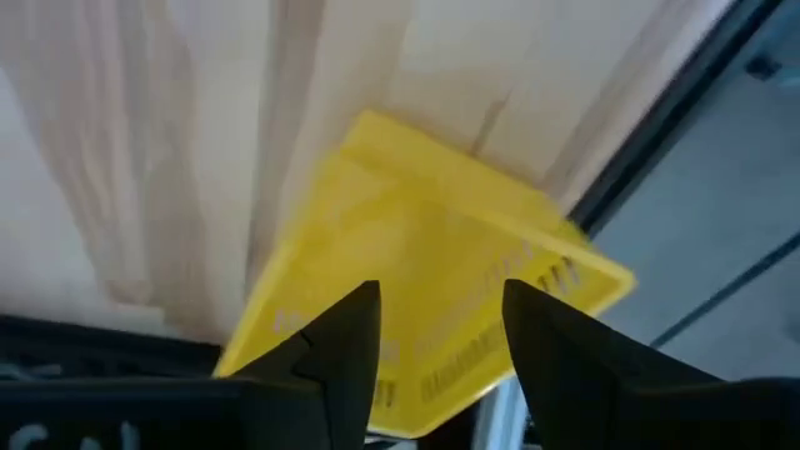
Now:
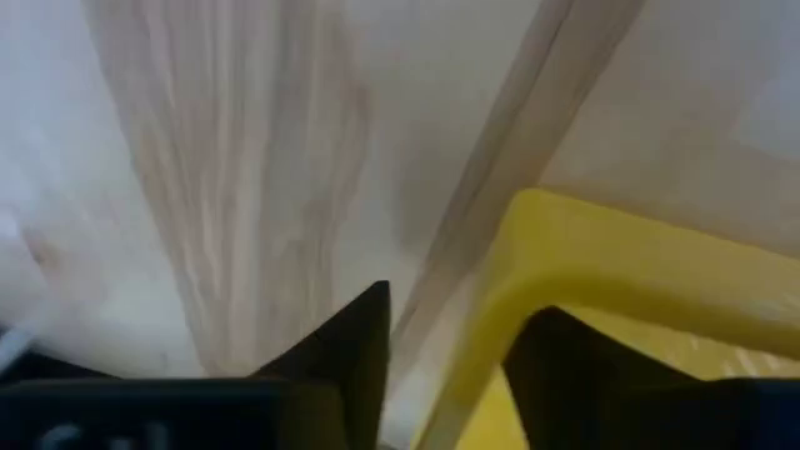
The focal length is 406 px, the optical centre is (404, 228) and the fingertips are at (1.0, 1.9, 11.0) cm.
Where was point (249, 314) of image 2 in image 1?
[136, 230]
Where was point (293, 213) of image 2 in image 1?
[155, 139]
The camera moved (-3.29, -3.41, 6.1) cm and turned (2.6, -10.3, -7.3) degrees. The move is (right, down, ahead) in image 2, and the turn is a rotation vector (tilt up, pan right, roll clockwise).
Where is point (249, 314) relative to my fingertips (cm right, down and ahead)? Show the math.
Same point in image 1: (136, 230)
Lens distortion: small
Corrected for the turn = (136, 230) rotated by (-2.6, 10.3, 7.3) degrees = (231, 221)
Parallax in y = 221 − 314 = -93 px
Pixels from centre = 221 − 228 = -7 px
Depth = (focal length × move down − pixels from centre × move ahead) / parallax = (406 × (-3.41) − (-7) × 6.1) / (-93) = (-1384.46 − (-42.7)) / (-93) = -1341.76 / (-93) = 14.4 cm
Right of the camera = (x − centre x) × depth / focal length = (249 − 404) × 14.4 / 406 = -5.5 cm
Down from the camera = (y − centre y) × depth / focal length = (314 − 228) × 14.4 / 406 = 3.1 cm
Offset = (right, down, depth) − fingertips = (-5.5, 3.1, 14.4) − (1.0, 1.9, 11.0) = (-6.5, 1.2, 3.4) cm
Between the fingers? no
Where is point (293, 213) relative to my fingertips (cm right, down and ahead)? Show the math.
Same point in image 1: (155, 139)
Lens distortion: small
Corrected for the turn = (155, 139) rotated by (-2.6, 10.3, 7.3) degrees = (259, 141)
Parallax in y = 141 − 213 = -72 px
Pixels from centre = 141 − 228 = -87 px
Depth = (focal length × move down − pixels from centre × move ahead) / parallax = (406 × (-3.41) − (-87) × 6.1) / (-72) = (-1384.46 − (-530.7)) / (-72) = -853.76 / (-72) = 11.9 cm
Right of the camera = (x − centre x) × depth / focal length = (293 − 404) × 11.9 / 406 = -3.3 cm
Down from the camera = (y − centre y) × depth / focal length = (213 − 228) × 11.9 / 406 = -0.4 cm
Offset = (right, down, depth) − fingertips = (-3.3, -0.4, 11.9) − (1.0, 1.9, 11.0) = (-4.3, -2.3, 0.9) cm
Between the fingers? no
